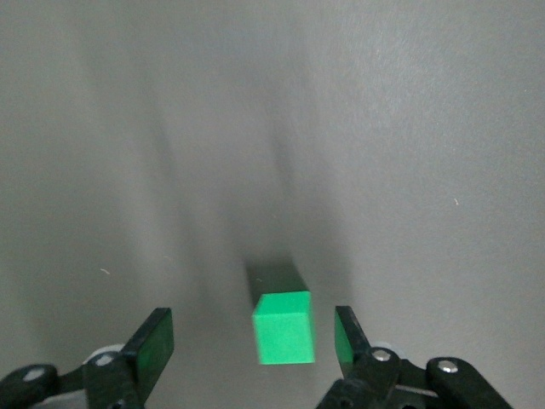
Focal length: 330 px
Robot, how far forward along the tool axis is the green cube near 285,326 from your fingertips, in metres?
To be level with the green cube near 285,326, the gripper must still advance 0.043 m.
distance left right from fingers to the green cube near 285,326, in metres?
Relative to the jaws, the side-to-side position of the green cube near 285,326 is 0.017 m right.
